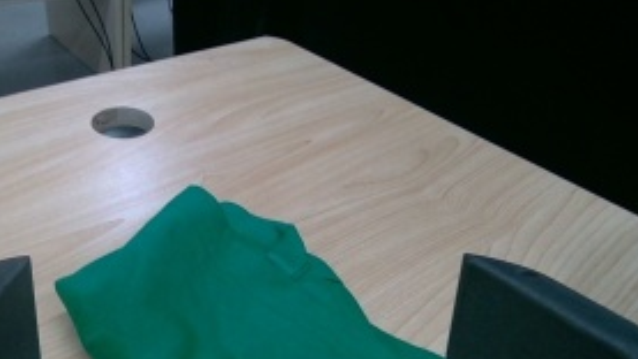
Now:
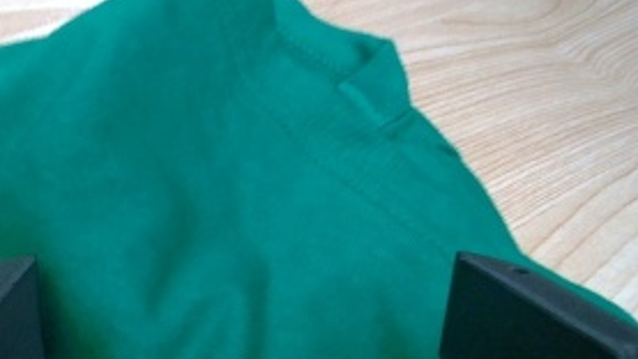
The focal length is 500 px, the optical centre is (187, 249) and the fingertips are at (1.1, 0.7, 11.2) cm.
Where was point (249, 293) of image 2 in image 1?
out of view
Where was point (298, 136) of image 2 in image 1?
[246, 287]
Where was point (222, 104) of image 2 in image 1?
[204, 276]
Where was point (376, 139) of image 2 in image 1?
[289, 282]
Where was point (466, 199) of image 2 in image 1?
[343, 308]
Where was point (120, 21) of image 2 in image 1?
[148, 246]
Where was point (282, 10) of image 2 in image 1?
[232, 215]
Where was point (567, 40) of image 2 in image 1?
[431, 184]
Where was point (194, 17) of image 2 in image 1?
[184, 233]
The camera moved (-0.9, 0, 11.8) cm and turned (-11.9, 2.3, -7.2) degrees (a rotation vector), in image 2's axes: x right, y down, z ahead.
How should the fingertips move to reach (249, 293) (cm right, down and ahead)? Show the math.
Match in image 1: out of view, so can't triangulate
Depth by eye ≈ 9.4 cm
Right of the camera = (x - centre x) · depth / focal length = (249 - 187) · 9.4 / 500 = 1.2 cm
Down from the camera = (y - centre y) · depth / focal length = (293 - 249) · 9.4 / 500 = 0.8 cm
From the fingertips = (right, down, depth) - fingertips = (1.2, 0.8, 9.4) - (1.1, 0.7, 11.2) = (0.1, 0.1, -1.8) cm
Is that point where the fingertips would close? yes
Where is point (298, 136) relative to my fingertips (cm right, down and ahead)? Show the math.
Match in image 1: (246, 287)
Lens distortion: small
Without the rotation = (246, 287) rotated by (11.9, -2.3, 7.2) degrees = (227, 189)
Shift in x = 227 - 298 = -71 px
Pixels from centre = 227 - 187 = 40 px
Depth = (focal length · move right - pixels from centre · move ahead) / shift = (500 · (-0.9) - 40 · 11.8) / (-71) = (-450 - 472) / (-71) = -922 / (-71) = 13.0 cm
Right of the camera = (x - centre x) · depth / focal length = (298 - 187) · 13.0 / 500 = 2.9 cm
Down from the camera = (y - centre y) · depth / focal length = (136 - 249) · 13.0 / 500 = -2.9 cm
From the fingertips = (right, down, depth) - fingertips = (2.9, -2.9, 13.0) - (1.1, 0.7, 11.2) = (1.8, -3.6, 1.8) cm
Is that point where the fingertips would close? no
